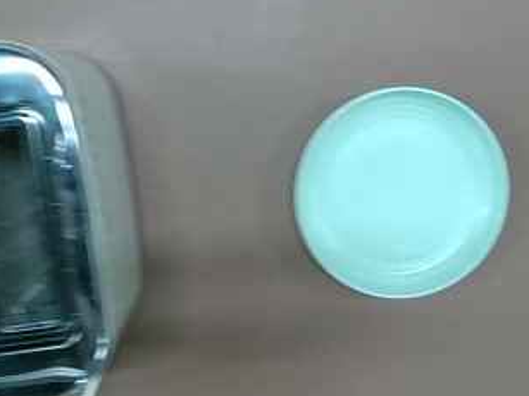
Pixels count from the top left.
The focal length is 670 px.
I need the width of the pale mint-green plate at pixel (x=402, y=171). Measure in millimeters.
It's about 202 millimeters across.

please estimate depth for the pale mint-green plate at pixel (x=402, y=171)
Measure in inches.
Somewhere near 25 inches.

